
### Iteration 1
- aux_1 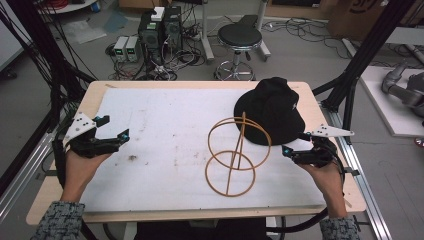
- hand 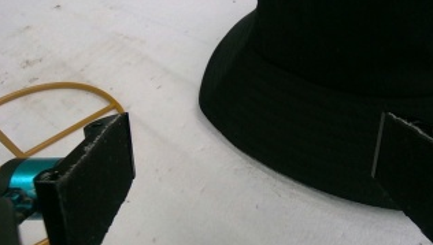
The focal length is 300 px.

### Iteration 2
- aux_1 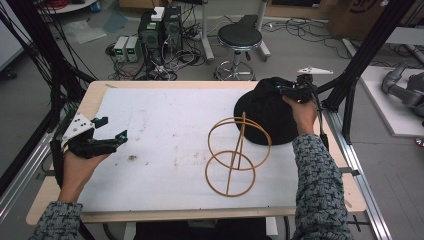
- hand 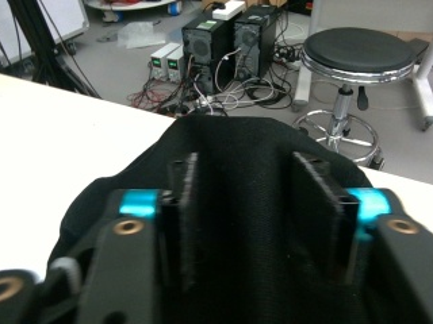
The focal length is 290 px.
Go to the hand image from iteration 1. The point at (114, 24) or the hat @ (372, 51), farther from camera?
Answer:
The point at (114, 24) sits farther back.
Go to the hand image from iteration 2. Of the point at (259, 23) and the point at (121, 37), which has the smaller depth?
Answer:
Pretty sure it's the point at (259, 23).
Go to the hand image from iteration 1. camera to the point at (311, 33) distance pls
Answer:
That's 18.4 cm.
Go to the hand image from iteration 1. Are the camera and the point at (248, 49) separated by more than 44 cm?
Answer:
Nope.
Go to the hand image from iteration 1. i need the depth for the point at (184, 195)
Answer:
The camera is 19.9 cm from the point at (184, 195).
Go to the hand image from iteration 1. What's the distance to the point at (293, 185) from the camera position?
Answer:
Around 19.7 cm.
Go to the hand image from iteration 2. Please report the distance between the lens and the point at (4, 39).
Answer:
It's 165.6 cm away.
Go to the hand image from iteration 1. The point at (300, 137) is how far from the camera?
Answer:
Roughly 19.9 cm.
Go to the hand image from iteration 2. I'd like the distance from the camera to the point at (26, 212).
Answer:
Looks like 27.9 cm.
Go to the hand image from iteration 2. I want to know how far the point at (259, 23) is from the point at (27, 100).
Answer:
I'd say 127.3 cm.
